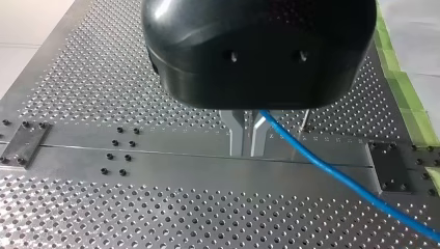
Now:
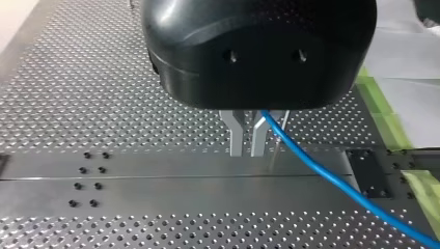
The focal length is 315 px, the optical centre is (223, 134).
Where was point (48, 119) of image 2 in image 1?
[87, 95]
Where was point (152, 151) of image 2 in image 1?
[178, 131]
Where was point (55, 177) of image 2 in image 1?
[90, 147]
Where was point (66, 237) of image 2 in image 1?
[97, 200]
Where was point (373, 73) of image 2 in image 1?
[405, 68]
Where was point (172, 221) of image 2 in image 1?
[192, 195]
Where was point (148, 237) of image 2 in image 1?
[170, 206]
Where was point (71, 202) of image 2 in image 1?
[103, 170]
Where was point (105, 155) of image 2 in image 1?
[136, 130]
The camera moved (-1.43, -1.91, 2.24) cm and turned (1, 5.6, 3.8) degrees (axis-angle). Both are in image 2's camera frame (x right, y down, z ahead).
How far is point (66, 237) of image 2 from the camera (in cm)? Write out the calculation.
In image 1: (97, 200)
Lens distortion: small
Without the rotation = (97, 200) rotated by (-1, -5.6, -3.8) degrees = (64, 219)
Disparity in y = 219 - 237 = -18 px
Pixels from centre = 219 - 134 = 85 px
Depth = (focal length * move down - pixels from centre * move ahead) / disparity = (315 * (-1.91) - 85 * 2.24) / (-18) = (-601.65 - 190.4) / (-18) = -792.05 / (-18) = 44.0 cm
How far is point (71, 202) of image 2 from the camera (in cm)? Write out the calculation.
In image 1: (103, 170)
Lens distortion: small
Without the rotation = (103, 170) rotated by (-1, -5.6, -3.8) degrees = (69, 187)
Disparity in y = 187 - 202 = -15 px
Pixels from centre = 187 - 134 = 53 px
Depth = (focal length * move down - pixels from centre * move ahead) / disparity = (315 * (-1.91) - 53 * 2.24) / (-15) = (-601.65 - 118.72) / (-15) = -720.37 / (-15) = 48.0 cm
